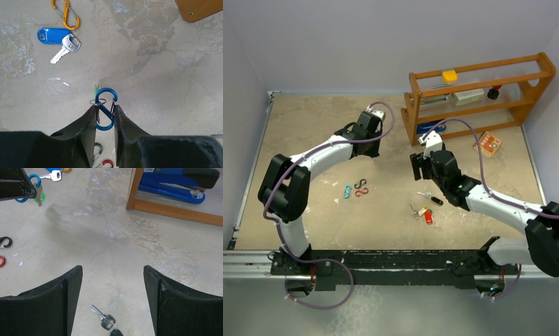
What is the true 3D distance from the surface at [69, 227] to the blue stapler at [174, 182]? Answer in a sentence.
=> They're about 225 mm apart.
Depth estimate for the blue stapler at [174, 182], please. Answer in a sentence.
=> Its depth is about 263 mm.
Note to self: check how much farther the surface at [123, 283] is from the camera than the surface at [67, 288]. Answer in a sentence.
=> It's 162 mm farther away.
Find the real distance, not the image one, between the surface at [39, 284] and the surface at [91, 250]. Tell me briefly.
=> Around 114 mm.
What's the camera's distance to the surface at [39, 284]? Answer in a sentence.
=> That's 254 mm.
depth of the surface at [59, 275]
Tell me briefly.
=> Around 260 mm.
